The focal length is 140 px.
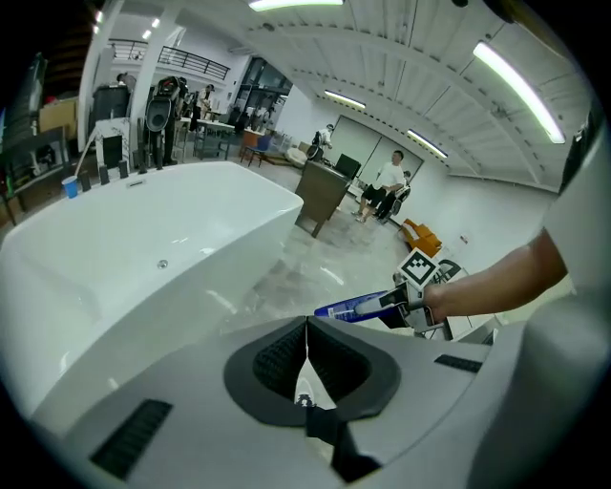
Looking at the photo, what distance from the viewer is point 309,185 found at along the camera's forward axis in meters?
1.486

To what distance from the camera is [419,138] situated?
2.497 metres

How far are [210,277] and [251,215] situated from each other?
0.939ft

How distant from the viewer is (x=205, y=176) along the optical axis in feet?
2.236

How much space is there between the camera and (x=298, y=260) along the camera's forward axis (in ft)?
4.391

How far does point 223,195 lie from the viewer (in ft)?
1.977

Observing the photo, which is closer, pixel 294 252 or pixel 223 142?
pixel 294 252

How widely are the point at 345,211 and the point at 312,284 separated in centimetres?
242.7

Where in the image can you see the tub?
[144,248]

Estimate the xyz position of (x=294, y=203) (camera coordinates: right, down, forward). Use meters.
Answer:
(-0.055, -0.253, 0.824)

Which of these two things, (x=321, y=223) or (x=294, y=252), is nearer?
(x=294, y=252)

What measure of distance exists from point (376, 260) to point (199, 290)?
2.172 m

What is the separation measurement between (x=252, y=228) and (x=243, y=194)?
0.965 ft

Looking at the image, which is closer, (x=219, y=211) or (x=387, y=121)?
(x=219, y=211)

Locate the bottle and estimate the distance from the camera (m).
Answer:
[355, 308], 0.282 m

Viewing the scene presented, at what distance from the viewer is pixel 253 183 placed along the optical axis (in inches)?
32.50

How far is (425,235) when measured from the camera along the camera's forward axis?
3.216 m

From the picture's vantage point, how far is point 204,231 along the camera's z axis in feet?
1.305

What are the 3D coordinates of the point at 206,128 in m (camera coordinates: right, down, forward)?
(-1.818, -2.224, 1.939)
